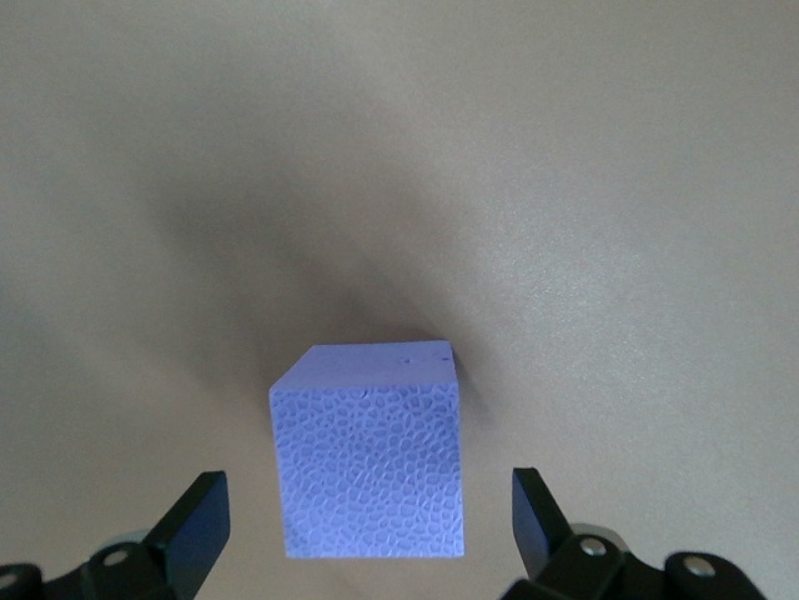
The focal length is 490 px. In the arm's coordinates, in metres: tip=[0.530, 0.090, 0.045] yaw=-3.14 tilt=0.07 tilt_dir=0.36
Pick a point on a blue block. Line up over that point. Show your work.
Blue block: pixel (365, 413)
Going straight down, the gripper lands at: (370, 477)
Gap right in the picture ~ 0.000 m
Gap up in the picture ~ 0.026 m
Picture right, in the arm's axes = (cos(yaw), sin(yaw)) = (cos(-3.14), sin(-3.14)) = (-1.000, -0.002)
Picture up, in the arm's axes = (-sin(yaw), cos(yaw)) = (0.002, -1.000)
Move = gap right * picture right + gap up * picture up = 0.000 * (-1.000, -0.002) + 0.026 * (0.002, -1.000) = (0.000, -0.026) m
New position = tip + move = (0.530, 0.090) + (0.000, -0.026) = (0.530, 0.064) m
Length of the move = sqrt(0.000**2 + (-0.026)**2) = 0.026 m
Lined up to begin with (within 0.02 m)? 0.026 >= 0.02, so no
